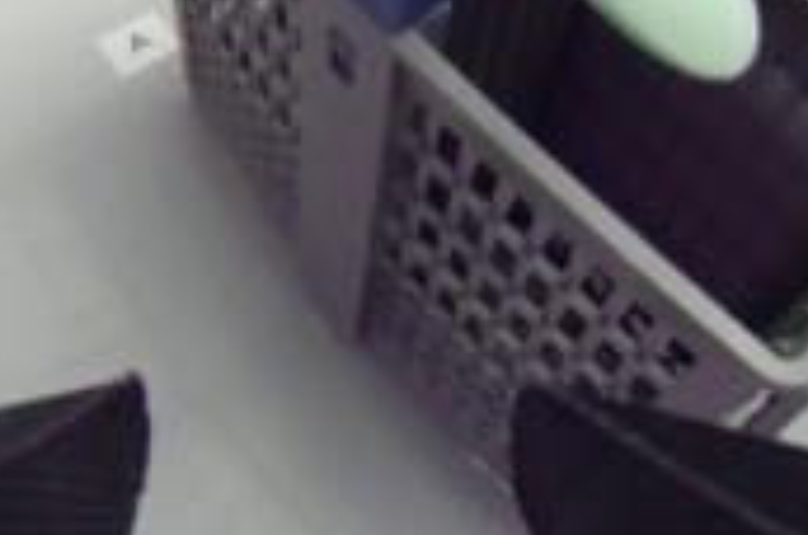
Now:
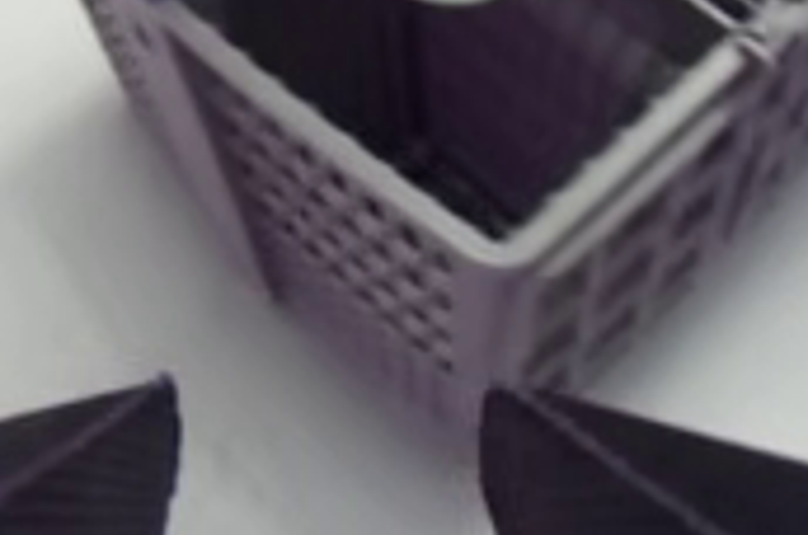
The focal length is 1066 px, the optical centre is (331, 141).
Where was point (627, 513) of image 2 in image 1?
on the gripper
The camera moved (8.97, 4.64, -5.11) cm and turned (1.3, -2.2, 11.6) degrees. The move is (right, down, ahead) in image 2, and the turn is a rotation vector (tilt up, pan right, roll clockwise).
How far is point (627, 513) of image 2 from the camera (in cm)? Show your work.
In image 1: it moves with the camera, so can't triangulate
Estimated depth ≈ 7.0 cm
